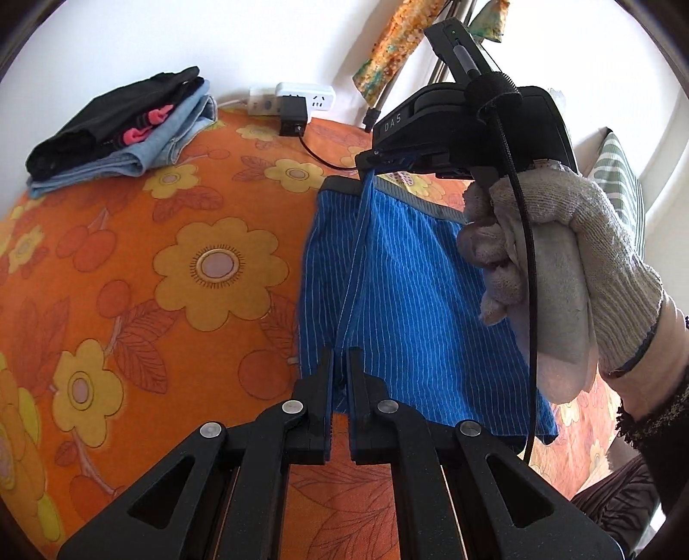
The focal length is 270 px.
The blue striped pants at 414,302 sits 0.198 metres from the camera.
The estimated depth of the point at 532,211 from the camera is 0.100 metres.
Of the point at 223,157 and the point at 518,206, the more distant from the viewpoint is the point at 223,157.
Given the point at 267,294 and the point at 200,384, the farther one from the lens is the point at 267,294.
